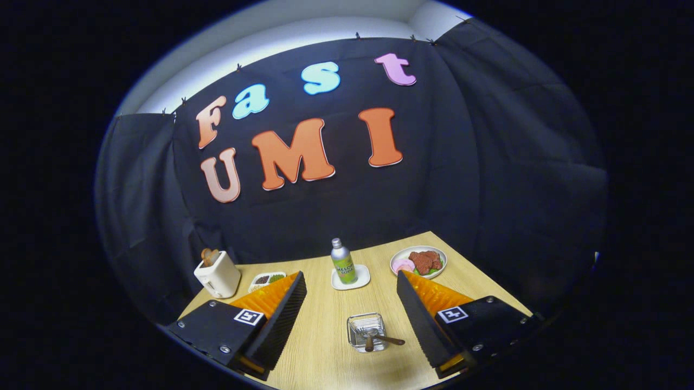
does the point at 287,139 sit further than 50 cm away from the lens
yep

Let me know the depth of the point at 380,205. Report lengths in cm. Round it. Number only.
83

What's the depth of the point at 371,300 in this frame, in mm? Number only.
446

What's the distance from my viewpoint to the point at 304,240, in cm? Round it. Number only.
86

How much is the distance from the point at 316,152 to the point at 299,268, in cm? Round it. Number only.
60

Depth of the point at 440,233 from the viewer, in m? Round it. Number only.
0.88

